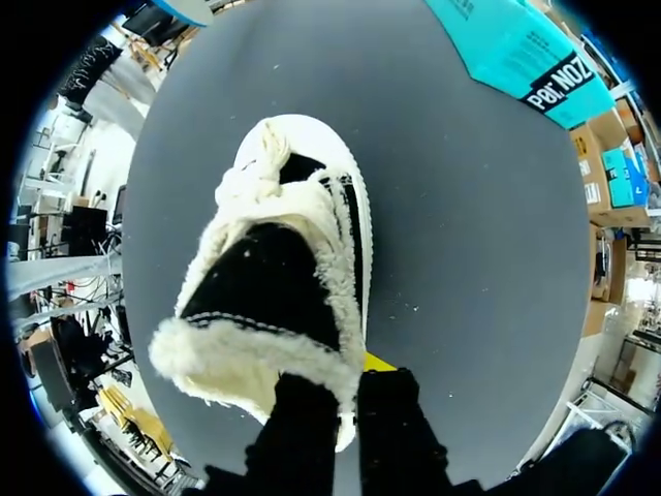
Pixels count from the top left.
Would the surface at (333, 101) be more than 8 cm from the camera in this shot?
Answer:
Yes.
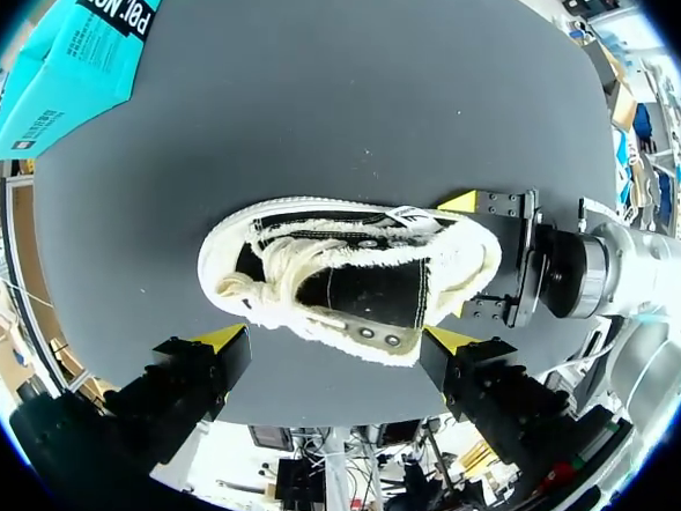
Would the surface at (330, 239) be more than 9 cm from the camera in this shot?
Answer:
Yes.
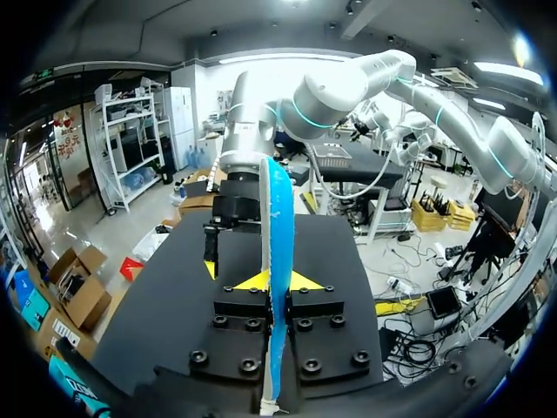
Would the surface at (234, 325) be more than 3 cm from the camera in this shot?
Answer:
Yes.
